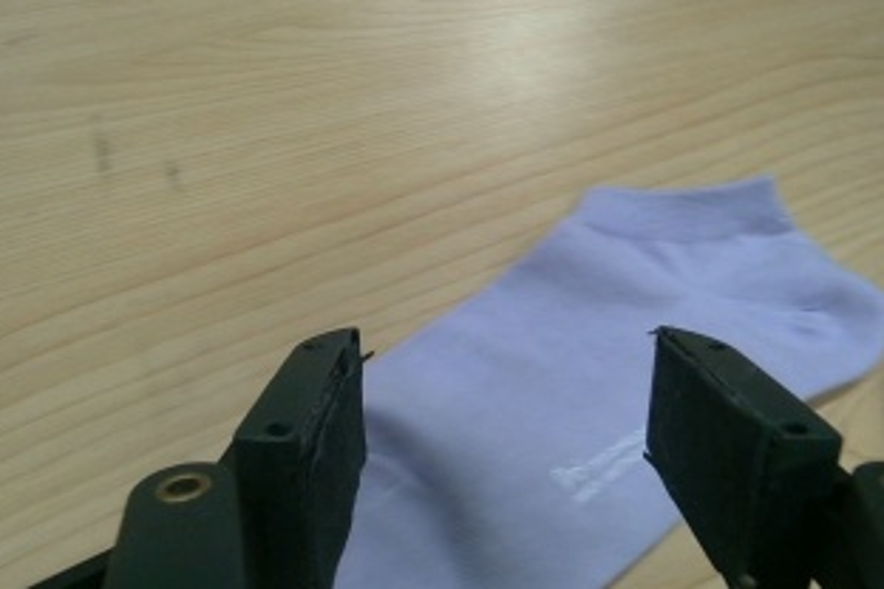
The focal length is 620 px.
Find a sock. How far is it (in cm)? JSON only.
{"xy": [514, 502], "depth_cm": 14.6}
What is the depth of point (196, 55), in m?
0.24
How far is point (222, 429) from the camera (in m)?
0.16
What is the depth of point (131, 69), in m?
0.23
